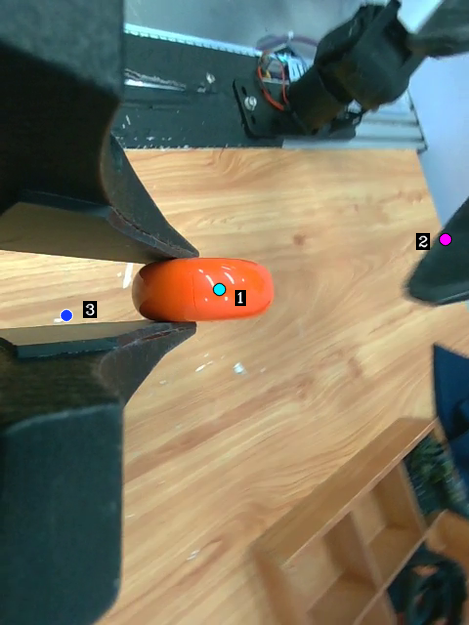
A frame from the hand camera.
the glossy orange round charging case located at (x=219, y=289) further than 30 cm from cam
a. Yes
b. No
b

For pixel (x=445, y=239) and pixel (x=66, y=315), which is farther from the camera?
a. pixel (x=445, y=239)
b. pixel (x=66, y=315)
b

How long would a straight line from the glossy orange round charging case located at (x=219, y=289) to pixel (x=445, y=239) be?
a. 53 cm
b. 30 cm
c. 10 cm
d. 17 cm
c

